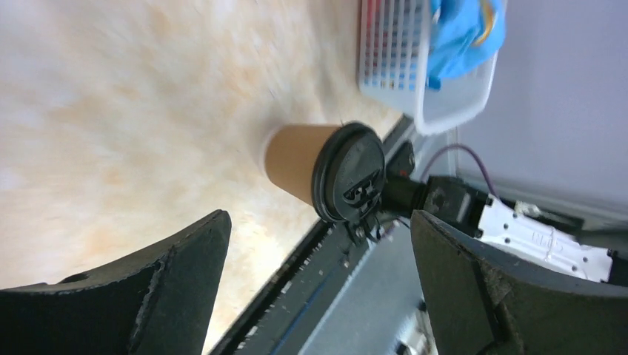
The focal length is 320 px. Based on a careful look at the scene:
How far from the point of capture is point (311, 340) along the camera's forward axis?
18.55 inches

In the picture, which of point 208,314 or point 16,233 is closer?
point 208,314

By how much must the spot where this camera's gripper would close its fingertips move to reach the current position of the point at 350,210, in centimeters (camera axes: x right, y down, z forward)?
(2.7, 0.9, 12.4)

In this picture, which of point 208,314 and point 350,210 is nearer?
point 208,314

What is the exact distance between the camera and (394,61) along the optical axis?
1.129 feet

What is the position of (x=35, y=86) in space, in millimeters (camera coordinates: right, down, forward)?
(-162, -52, 180)

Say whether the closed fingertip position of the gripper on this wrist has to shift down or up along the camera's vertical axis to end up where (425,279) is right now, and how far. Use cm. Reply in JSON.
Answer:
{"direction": "down", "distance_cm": 2.2}

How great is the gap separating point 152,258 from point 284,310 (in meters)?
0.35

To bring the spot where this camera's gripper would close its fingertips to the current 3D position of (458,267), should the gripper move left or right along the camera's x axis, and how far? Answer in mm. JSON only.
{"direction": "right", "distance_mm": 43}

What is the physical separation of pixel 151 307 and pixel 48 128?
0.567 feet

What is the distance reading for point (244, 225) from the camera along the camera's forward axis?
0.33 m

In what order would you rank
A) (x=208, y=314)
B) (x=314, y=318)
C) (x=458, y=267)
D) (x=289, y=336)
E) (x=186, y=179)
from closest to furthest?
(x=458, y=267), (x=208, y=314), (x=186, y=179), (x=289, y=336), (x=314, y=318)

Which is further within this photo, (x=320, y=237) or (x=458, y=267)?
(x=320, y=237)

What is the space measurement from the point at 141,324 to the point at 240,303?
0.29m

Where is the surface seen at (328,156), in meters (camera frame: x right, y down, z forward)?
(0.007, -0.017, 0.251)

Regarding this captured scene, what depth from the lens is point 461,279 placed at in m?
0.10

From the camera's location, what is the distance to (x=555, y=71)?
54.6 cm

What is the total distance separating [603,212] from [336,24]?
27.66 inches

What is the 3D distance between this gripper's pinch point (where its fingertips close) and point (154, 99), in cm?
16.3

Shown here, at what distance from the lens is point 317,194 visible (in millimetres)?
257

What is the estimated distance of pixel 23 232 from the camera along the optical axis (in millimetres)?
192

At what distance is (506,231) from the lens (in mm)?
411

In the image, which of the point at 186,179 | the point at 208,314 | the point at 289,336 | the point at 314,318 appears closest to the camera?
the point at 208,314

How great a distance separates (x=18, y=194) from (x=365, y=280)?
0.49 m

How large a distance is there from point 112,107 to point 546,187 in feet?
2.70

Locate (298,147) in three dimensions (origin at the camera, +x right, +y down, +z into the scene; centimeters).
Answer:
(-1.8, -2.6, 27.7)

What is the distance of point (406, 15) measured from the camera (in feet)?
1.05
